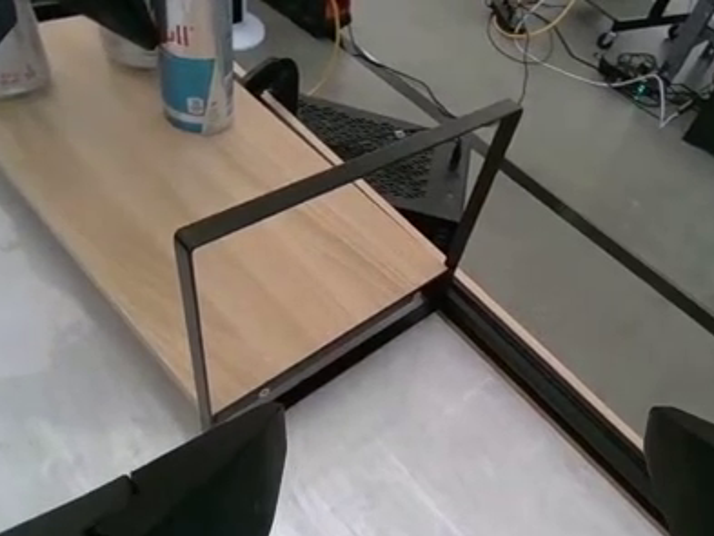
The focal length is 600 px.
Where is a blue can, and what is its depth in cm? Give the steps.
Location: (198, 73)
Edge pixels: (158, 67), (231, 67)
Span in pixels = 231 - 158 = 73 px
True span ≈ 5.1 cm
Depth = focal length × true span / span in pixels = 600 × 5.1 / 73 = 41.9 cm
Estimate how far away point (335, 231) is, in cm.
43.0
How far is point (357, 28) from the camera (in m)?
2.60
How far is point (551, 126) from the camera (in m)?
2.43
